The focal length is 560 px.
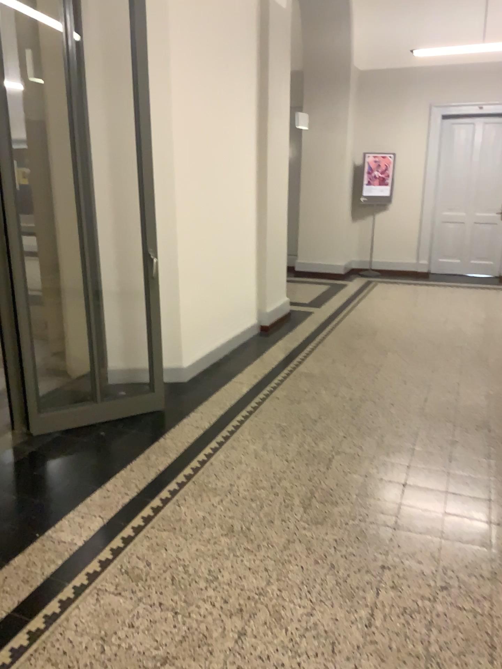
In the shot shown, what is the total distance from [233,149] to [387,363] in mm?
2204

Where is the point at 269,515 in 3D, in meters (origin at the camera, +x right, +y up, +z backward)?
(0.09, -0.86, -2.56)

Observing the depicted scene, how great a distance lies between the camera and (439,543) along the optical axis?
236cm

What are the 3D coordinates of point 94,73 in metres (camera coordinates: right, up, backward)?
(-1.01, 1.65, -3.63)

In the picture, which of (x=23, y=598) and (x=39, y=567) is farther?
(x=39, y=567)

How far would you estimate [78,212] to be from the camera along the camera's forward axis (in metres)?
3.39

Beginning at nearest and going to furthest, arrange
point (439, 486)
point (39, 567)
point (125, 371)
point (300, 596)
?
point (300, 596) → point (39, 567) → point (439, 486) → point (125, 371)

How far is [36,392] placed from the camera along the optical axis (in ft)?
11.1

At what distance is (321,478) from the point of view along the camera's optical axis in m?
2.86

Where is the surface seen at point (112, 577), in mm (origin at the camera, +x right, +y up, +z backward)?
(-530, -965, -2152)

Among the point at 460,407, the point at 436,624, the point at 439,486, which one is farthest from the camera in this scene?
the point at 460,407

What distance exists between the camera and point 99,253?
3922mm

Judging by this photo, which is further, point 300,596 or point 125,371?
point 125,371

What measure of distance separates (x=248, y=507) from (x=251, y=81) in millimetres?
3779

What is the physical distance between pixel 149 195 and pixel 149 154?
0.24 m

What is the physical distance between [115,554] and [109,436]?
1101mm

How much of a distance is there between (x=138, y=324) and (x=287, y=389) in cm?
118

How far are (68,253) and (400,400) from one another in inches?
97.2

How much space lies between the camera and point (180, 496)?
269 cm

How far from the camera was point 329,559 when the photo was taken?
7.41 feet

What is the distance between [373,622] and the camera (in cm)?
194

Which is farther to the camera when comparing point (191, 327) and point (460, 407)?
point (191, 327)

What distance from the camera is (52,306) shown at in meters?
3.73
